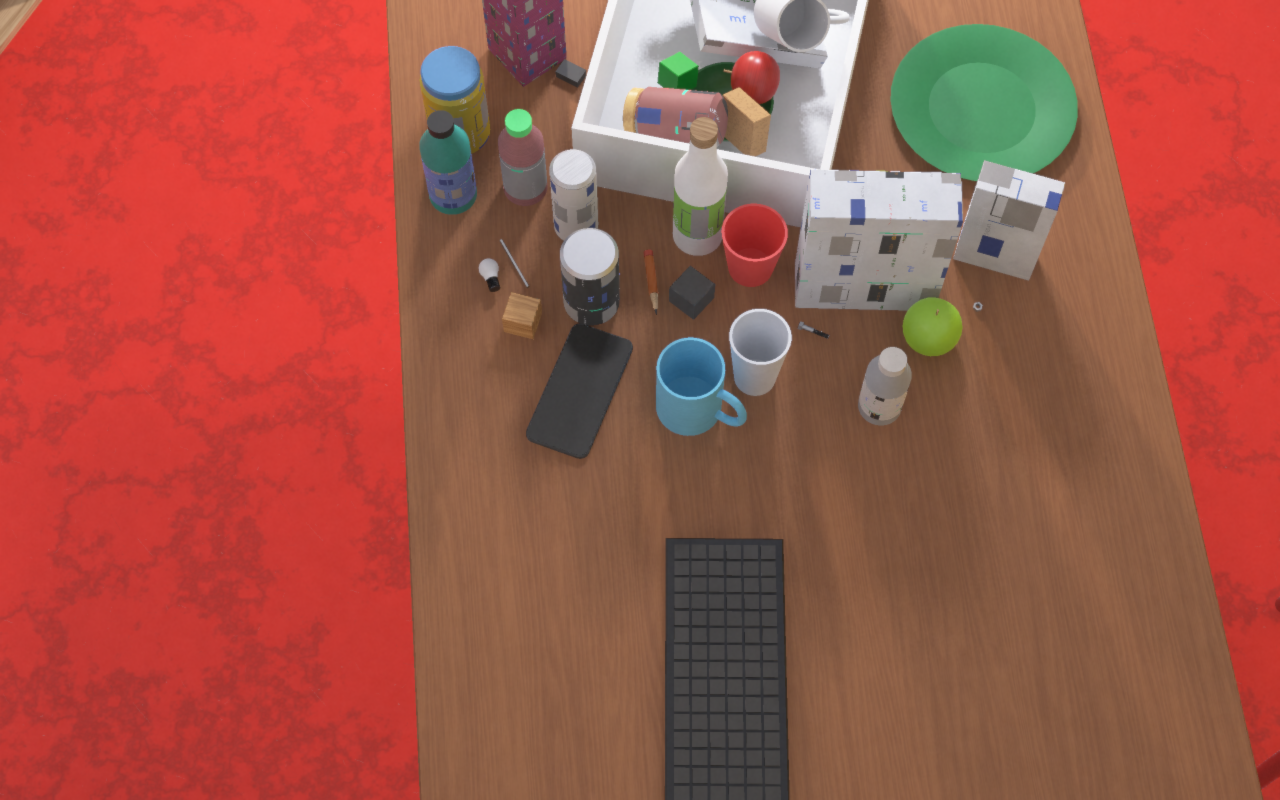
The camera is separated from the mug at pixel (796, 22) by 224 cm.
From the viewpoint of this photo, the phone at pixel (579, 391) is 211 cm away.
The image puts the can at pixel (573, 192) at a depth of 208 cm.
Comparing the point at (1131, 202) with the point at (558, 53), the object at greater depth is the point at (1131, 202).
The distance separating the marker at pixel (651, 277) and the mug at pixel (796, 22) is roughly 37 cm.
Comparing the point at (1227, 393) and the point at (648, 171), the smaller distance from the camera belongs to the point at (648, 171).
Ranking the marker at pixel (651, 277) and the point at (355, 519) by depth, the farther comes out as the point at (355, 519).
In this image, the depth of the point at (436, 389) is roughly 212 cm.
